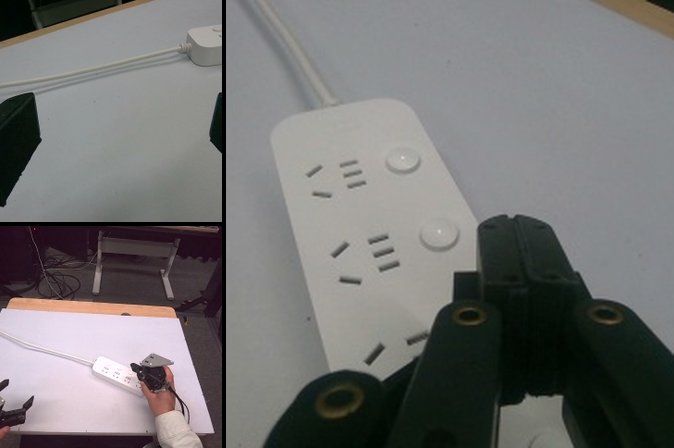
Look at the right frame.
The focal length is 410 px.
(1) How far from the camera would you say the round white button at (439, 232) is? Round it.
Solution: 6 in.
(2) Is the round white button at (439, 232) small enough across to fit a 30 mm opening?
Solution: Yes.
